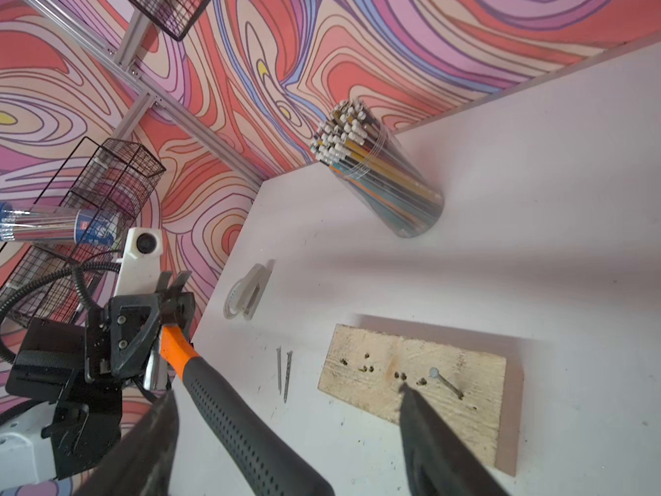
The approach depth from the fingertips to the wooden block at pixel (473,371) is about 14 centimetres.
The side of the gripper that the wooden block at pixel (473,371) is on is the right.
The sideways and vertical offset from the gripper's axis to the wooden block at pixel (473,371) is 16 centimetres to the right and 15 centimetres down.
